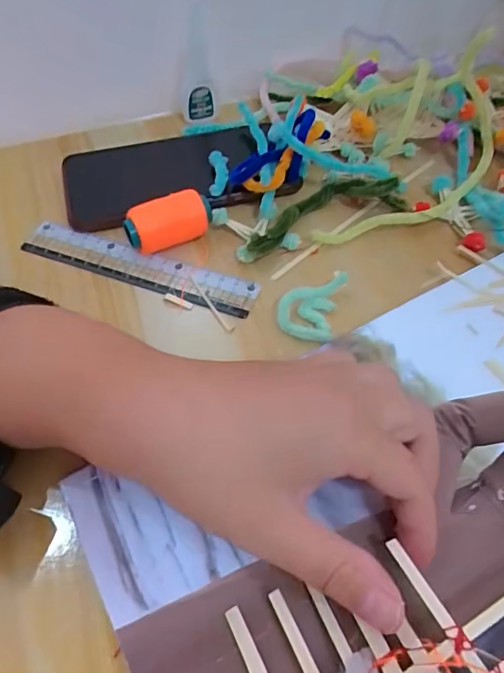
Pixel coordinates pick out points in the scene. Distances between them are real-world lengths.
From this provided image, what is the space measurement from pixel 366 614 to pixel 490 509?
8.8cm

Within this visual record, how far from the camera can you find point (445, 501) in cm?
22.1

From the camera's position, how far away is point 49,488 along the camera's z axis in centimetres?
22.7

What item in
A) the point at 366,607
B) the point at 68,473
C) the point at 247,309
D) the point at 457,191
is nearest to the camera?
the point at 366,607

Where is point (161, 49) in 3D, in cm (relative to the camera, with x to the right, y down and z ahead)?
(-6.9, -22.0, 36.8)

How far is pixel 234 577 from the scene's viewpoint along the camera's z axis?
20.2cm

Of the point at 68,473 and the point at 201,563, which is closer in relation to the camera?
the point at 201,563

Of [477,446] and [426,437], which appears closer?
[426,437]

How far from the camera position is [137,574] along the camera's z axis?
202 millimetres

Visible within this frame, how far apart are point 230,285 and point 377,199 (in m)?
0.129

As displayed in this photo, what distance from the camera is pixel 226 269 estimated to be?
310mm

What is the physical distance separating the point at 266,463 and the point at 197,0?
26.4 centimetres

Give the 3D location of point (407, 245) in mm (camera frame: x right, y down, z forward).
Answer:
(105, -61, 322)

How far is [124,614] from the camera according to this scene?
0.634ft

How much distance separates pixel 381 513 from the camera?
22.0 centimetres

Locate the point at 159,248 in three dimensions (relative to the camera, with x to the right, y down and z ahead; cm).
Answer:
(-6.0, -5.7, 31.4)

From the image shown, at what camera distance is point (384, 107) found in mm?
404

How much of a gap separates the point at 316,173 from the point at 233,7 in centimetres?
12.0

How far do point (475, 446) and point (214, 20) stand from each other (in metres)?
0.299

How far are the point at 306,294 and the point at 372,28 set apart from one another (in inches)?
12.47

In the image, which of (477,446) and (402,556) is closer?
(402,556)

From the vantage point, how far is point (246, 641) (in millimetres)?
187

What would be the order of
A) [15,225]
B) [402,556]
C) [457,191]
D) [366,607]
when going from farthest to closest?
[15,225], [457,191], [402,556], [366,607]
